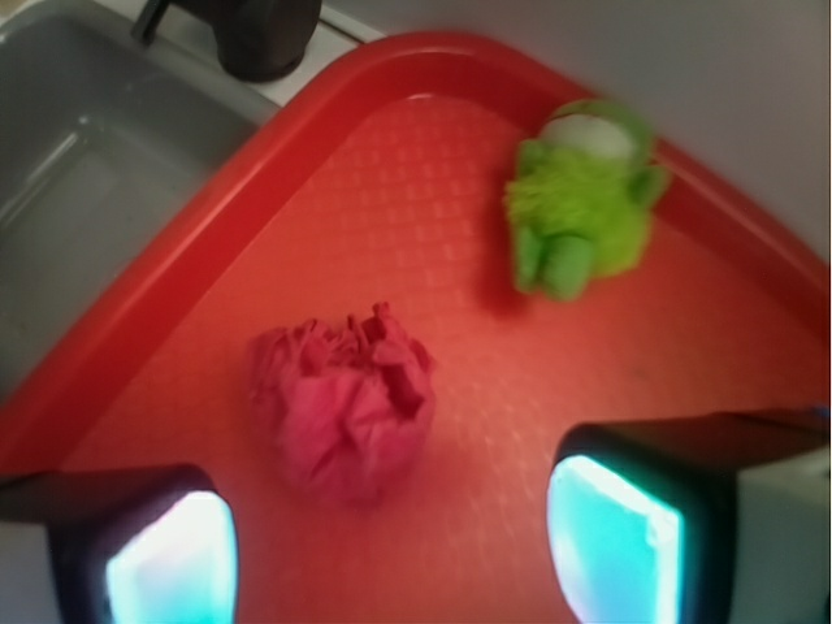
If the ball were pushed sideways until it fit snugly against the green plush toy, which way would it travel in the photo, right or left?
right
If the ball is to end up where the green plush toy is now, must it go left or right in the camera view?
right
